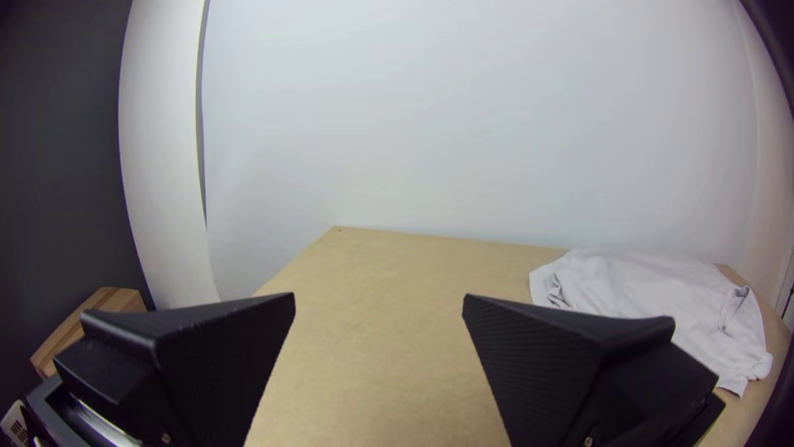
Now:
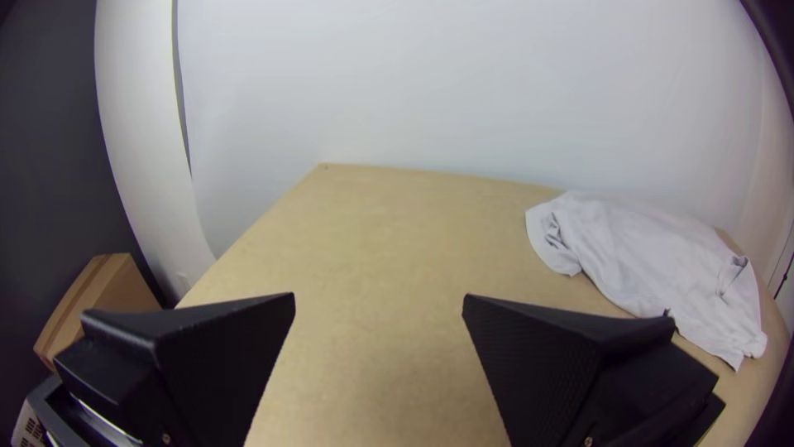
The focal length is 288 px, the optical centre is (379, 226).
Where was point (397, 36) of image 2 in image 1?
[410, 105]
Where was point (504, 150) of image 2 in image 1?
[510, 214]
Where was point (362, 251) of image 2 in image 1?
[373, 311]
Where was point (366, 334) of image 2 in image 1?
[376, 387]
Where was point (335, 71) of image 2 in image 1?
[351, 137]
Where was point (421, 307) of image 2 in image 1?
[428, 363]
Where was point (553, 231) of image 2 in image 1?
[555, 290]
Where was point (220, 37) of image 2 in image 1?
[243, 93]
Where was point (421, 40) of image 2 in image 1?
[432, 108]
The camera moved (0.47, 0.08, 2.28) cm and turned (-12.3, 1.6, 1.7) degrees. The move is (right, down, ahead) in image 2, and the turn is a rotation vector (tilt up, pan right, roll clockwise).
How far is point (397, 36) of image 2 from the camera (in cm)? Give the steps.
Match in image 1: (410, 105)
Lens distortion: too large to triangulate
Depth ~ 42.2 cm
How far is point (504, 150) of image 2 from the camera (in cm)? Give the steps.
Match in image 1: (510, 214)
Lens distortion: too large to triangulate
Depth ~ 49.5 cm
